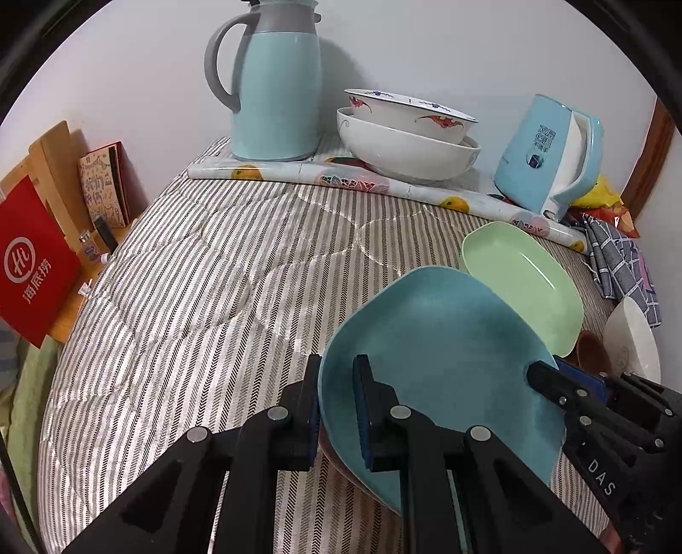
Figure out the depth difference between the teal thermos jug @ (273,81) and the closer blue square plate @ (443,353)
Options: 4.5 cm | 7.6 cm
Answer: 7.6 cm
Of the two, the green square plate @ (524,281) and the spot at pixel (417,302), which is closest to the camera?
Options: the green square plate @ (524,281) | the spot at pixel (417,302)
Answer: the spot at pixel (417,302)
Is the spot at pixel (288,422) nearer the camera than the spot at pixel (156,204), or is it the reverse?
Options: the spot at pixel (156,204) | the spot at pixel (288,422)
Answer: the spot at pixel (288,422)
